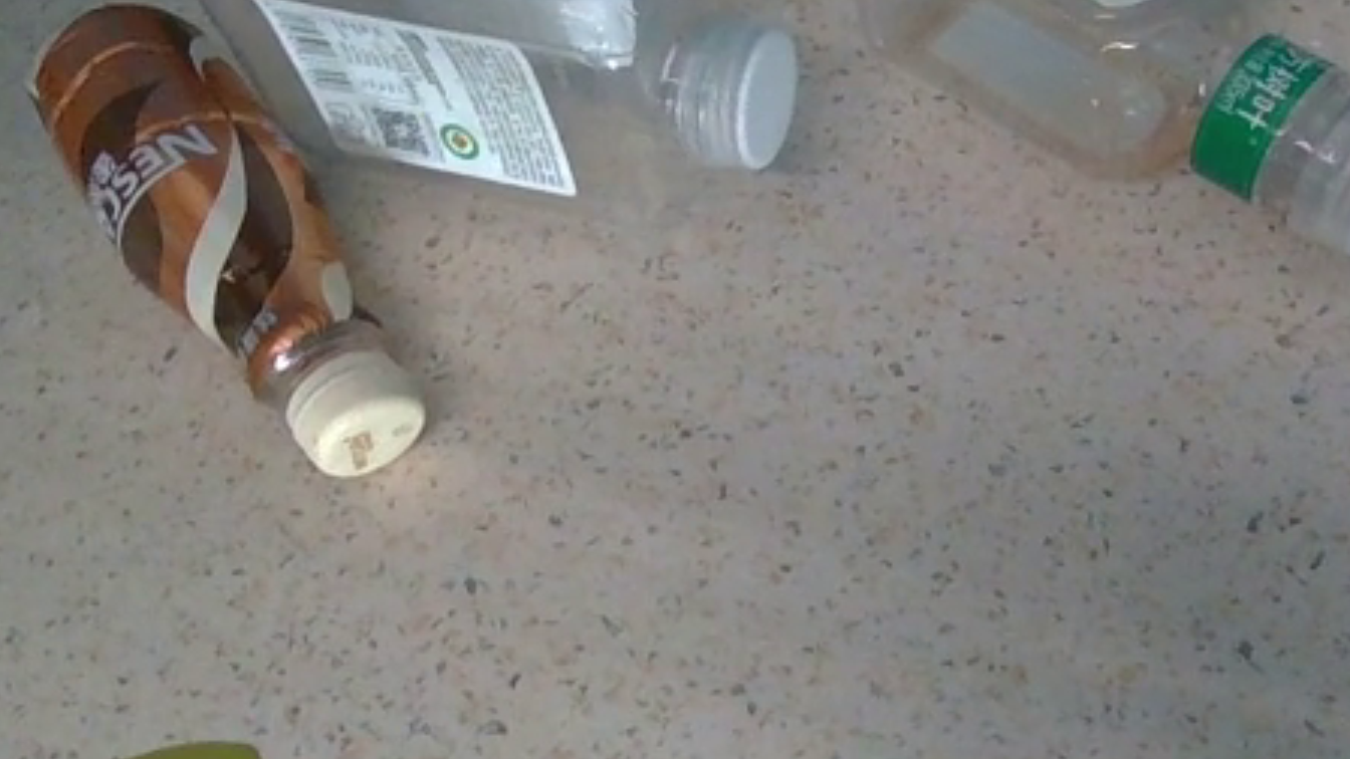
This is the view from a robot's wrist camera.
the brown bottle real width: 5.1 centimetres
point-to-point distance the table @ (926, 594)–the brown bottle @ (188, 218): 21.9 centimetres
